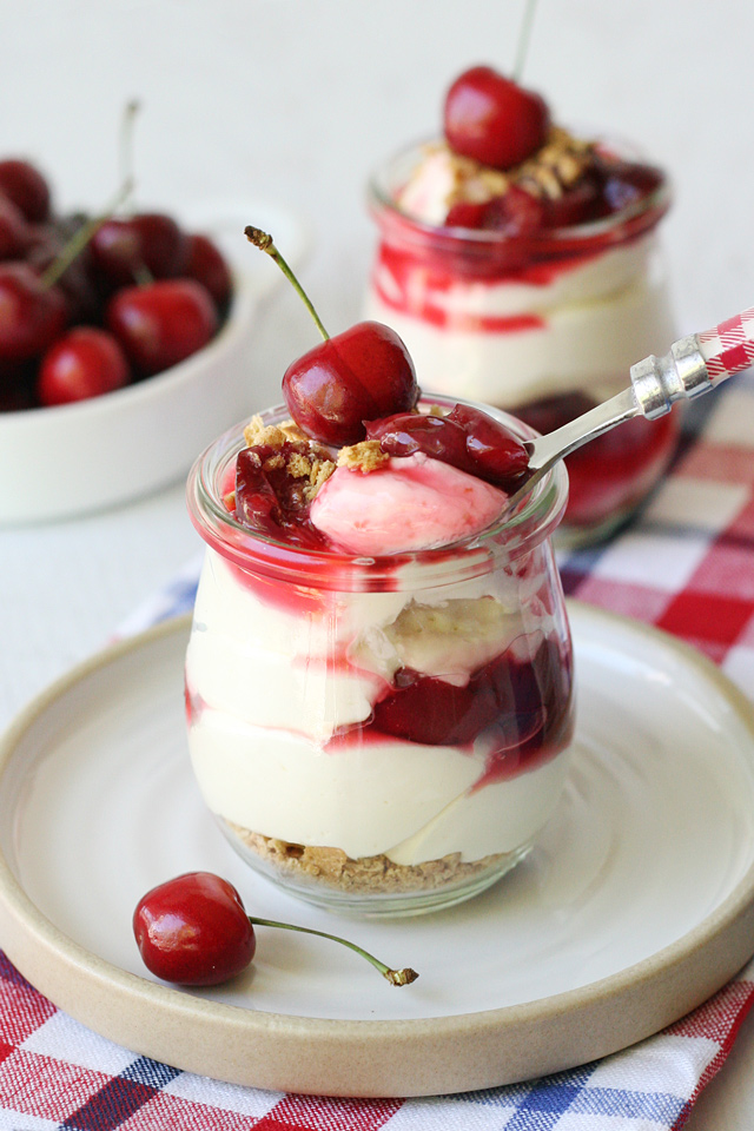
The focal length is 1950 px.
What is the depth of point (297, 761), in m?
0.36
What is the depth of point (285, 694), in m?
0.36
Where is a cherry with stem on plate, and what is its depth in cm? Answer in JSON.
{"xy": [213, 933], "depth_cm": 36.0}
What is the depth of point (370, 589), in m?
0.34
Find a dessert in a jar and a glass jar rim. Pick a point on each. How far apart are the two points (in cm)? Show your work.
Dessert in a jar: at (375, 639), depth ≈ 35.0 cm
Glass jar rim: at (359, 567), depth ≈ 34.2 cm
Gap across the image ≈ 1.3 cm
Depth gap = 35.0 - 34.2 = 0.8 cm
Distance = √(gap across the image² + depth gap²) = √(1.3² + 0.8²) = 1.5 cm
